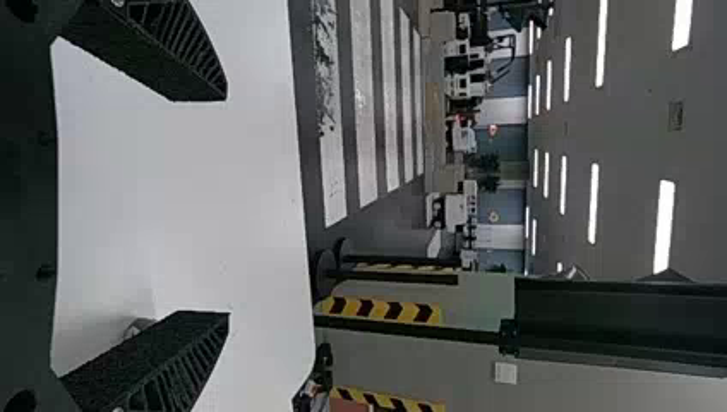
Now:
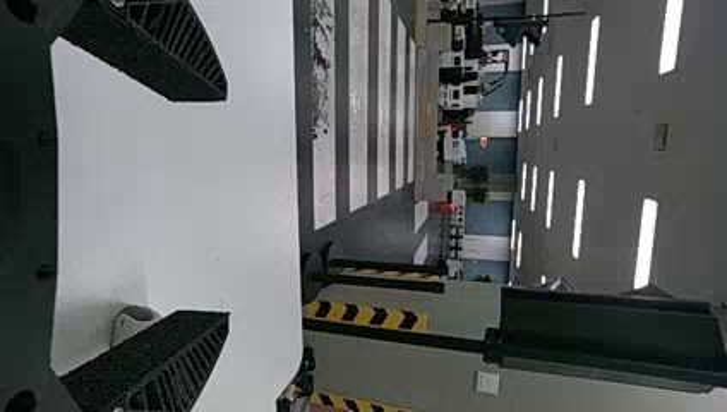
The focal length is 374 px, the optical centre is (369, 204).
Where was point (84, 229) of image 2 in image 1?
[87, 243]
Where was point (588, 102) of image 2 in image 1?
[599, 84]
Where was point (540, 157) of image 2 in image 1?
[552, 142]
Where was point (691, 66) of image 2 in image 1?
[707, 40]
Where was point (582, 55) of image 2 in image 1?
[590, 36]
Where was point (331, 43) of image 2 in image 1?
[334, 40]
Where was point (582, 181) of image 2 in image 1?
[595, 165]
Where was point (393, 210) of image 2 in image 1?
[404, 203]
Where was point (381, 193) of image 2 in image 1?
[391, 186]
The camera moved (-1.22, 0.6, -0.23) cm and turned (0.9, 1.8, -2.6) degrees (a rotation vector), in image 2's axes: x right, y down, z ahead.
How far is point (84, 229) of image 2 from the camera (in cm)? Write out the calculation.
In image 1: (87, 243)
Lens distortion: small
With the camera's turn undone = (87, 243) rotated by (-0.9, -1.8, 2.6) degrees = (66, 237)
Shift in x = 66 - 84 = -18 px
Pixels from centre = 66 - 369 = -303 px
Depth = (focal length * move right - pixels from centre * move ahead) / shift = (374 * (-1.22) - (-303) * (-0.23)) / (-18) = (-456.28 - 69.69) / (-18) = -525.97 / (-18) = 29.2 cm
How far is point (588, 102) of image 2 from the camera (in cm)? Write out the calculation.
In image 1: (599, 84)
Lens distortion: small
With the camera's turn undone = (599, 84) rotated by (-0.9, -1.8, 2.6) degrees = (587, 103)
Shift in x = 587 - 588 = -1 px, too small to triangulate
Estimated depth ~ 563.5 cm
